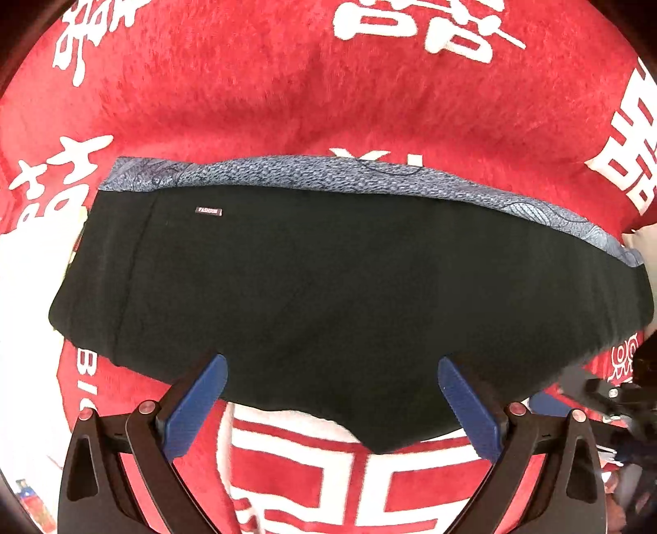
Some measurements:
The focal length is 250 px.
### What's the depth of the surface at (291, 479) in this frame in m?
0.135

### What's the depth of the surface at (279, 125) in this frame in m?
0.210

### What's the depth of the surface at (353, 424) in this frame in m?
0.136

